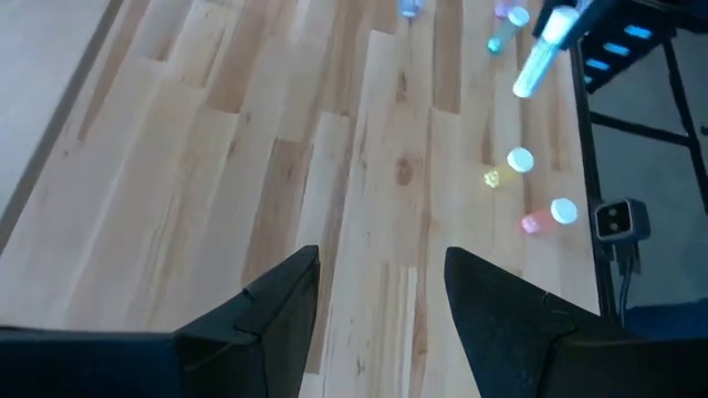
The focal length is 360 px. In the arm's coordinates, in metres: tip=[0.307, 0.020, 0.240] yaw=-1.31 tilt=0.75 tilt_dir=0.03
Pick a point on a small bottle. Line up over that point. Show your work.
Small bottle: pixel (517, 165)
Going straight down, the gripper lands at: (312, 318)
Error right in the picture ≈ 0.207 m
Error up in the picture ≈ 0.155 m
Picture right, in the arm's axes = (cos(yaw), sin(yaw)) = (cos(-1.31), sin(-1.31)) = (0.258, -0.966)
Picture up, in the arm's axes = (-sin(yaw), cos(yaw)) = (0.966, 0.258)
Move = error right × picture right + error up × picture up = 0.207 × (0.258, -0.966) + 0.155 × (0.966, 0.258) = (0.203, -0.160) m
Goal = tip + move = (0.307, 0.020) + (0.203, -0.160) = (0.510, -0.140) m
Distance to move = √(0.203² + (-0.160)²) = 0.258 m
Lined up already (within 0.02 m)? 0.258 ≥ 0.02, so no
